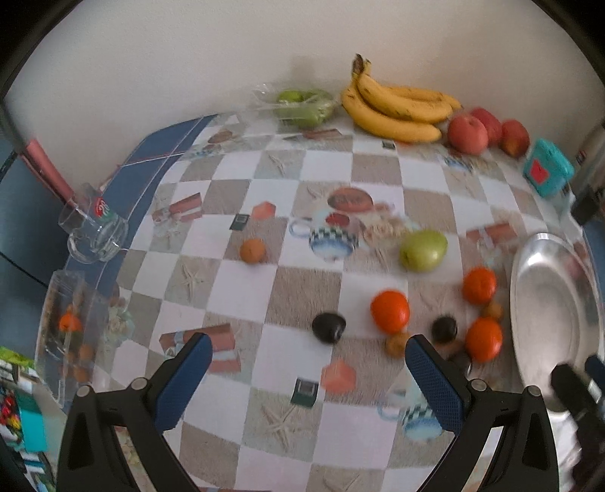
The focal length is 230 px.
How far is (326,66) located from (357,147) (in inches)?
8.60

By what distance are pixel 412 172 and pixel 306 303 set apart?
22.5 cm

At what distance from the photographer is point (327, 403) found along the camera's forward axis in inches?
6.85

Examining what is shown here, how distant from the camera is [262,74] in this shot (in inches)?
13.99

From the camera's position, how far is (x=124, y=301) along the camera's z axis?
0.244 meters

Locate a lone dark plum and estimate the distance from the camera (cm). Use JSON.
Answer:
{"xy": [329, 327], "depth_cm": 18.6}

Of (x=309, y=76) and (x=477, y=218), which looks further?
(x=309, y=76)

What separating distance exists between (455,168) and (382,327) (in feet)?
0.893

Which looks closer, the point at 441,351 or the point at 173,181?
the point at 441,351

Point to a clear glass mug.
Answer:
[93,235]

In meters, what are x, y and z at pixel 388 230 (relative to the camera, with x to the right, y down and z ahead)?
(0.090, -0.039, 0.243)

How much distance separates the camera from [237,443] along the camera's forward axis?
0.534 ft

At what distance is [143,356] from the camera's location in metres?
0.208

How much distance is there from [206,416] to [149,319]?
0.132 m

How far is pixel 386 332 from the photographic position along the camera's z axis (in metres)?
0.180

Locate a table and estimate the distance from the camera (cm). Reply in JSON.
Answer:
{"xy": [242, 280], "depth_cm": 23.8}

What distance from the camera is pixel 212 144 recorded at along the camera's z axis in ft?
1.207

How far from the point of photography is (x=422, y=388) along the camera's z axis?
0.085 meters

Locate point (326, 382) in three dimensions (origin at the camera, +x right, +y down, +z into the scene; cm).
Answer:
(1.7, 10.1, 18.3)
